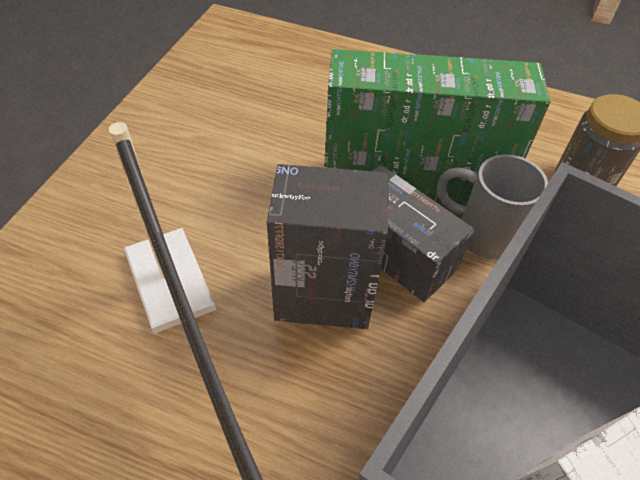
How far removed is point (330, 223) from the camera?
0.434 m

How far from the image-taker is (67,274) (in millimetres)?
583

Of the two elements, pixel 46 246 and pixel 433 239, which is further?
pixel 46 246

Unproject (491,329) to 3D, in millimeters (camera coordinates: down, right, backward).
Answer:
(88, 168, -555)

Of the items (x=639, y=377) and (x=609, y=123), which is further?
(x=609, y=123)

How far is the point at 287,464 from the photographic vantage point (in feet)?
1.561

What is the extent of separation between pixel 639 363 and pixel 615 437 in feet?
0.659

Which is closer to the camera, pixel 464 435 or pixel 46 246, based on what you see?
pixel 464 435

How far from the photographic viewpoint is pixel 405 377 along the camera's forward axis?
526 millimetres

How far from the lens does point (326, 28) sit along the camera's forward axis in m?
1.972

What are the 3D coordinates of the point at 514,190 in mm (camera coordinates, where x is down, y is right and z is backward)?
(-53, 209, -607)

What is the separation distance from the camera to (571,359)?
1.765ft

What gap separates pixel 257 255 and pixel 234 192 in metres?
0.095

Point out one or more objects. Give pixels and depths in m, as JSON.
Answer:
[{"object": "box", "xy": [421, 239], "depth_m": 0.533}]

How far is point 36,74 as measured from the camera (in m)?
1.777

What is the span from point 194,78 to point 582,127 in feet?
1.632

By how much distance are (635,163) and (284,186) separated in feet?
1.614

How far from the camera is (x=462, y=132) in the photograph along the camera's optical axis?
563mm
